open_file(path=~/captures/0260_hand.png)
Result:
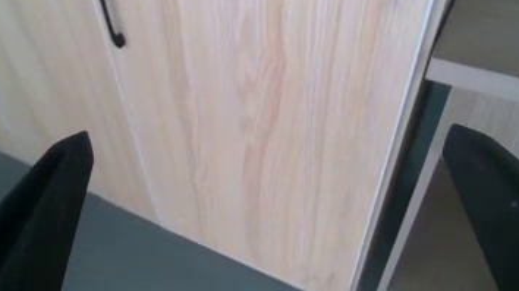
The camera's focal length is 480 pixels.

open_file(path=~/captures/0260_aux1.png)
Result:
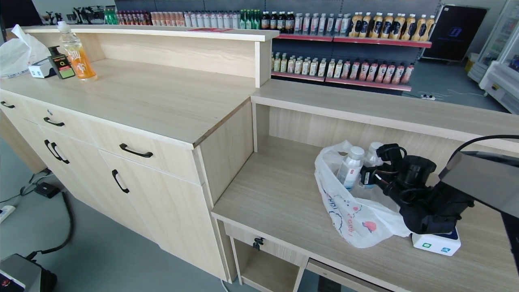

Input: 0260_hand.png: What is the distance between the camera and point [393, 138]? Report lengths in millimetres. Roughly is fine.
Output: 592
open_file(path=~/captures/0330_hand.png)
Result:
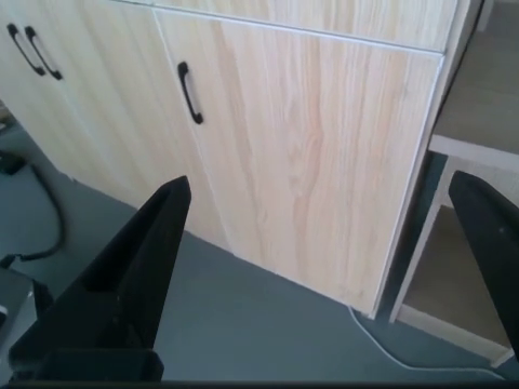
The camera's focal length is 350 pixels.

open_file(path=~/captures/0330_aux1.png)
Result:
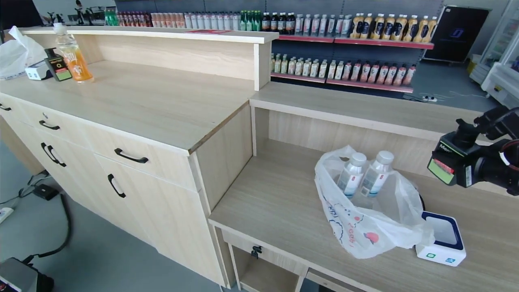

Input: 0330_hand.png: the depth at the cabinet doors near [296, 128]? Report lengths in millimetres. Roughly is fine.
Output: 564
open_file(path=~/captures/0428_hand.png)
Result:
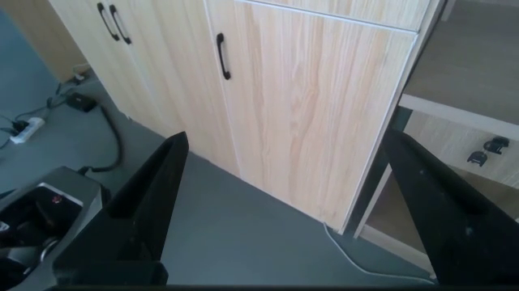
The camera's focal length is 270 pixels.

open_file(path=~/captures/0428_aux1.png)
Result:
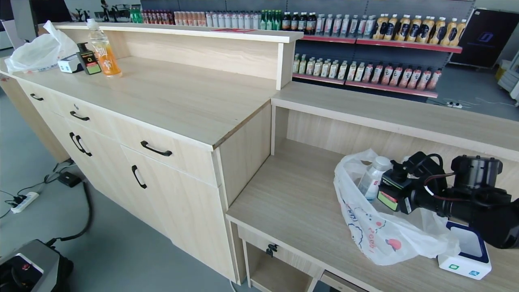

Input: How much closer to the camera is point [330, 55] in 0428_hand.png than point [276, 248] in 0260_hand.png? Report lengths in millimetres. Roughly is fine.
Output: 381
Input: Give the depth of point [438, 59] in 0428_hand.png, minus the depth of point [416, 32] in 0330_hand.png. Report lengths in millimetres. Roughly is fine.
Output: 145
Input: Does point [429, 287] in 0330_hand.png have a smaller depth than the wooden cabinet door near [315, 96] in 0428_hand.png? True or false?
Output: false
